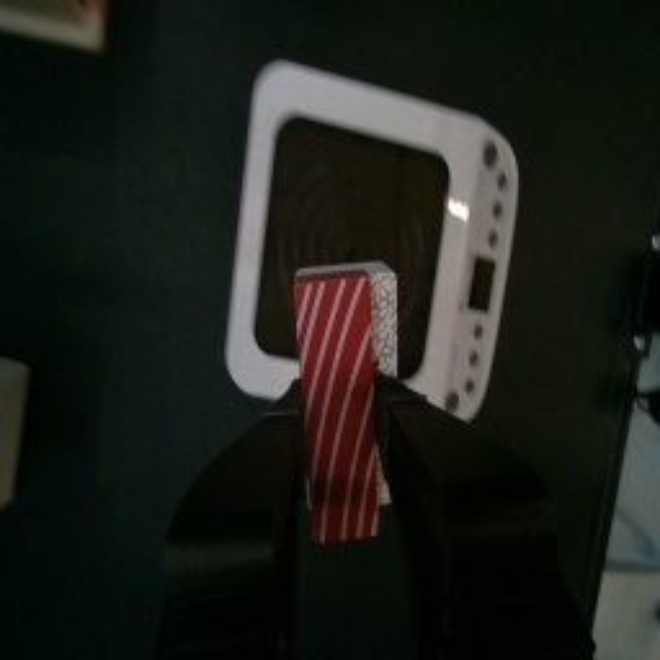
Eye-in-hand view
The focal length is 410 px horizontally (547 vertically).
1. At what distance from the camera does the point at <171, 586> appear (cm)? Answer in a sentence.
That's 7.0 cm.
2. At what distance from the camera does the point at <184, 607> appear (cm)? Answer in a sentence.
That's 6.9 cm.
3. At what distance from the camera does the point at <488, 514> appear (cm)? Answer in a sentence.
That's 7.2 cm.
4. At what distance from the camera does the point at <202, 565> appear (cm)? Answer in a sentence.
That's 6.9 cm.
